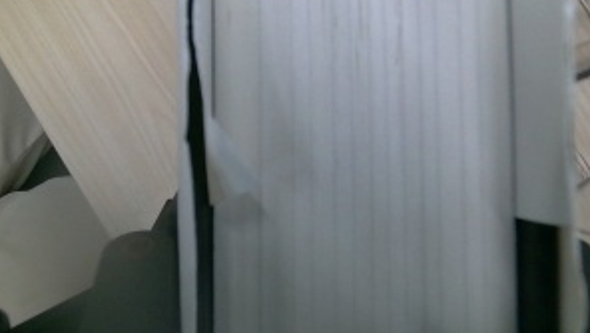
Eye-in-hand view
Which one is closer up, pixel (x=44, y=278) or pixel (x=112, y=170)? Pixel (x=112, y=170).
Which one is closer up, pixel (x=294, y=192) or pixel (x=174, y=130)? Pixel (x=294, y=192).
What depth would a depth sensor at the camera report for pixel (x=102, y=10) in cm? Approx. 28.2 centimetres.
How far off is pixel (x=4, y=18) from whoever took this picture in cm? Approx. 28.4 centimetres.
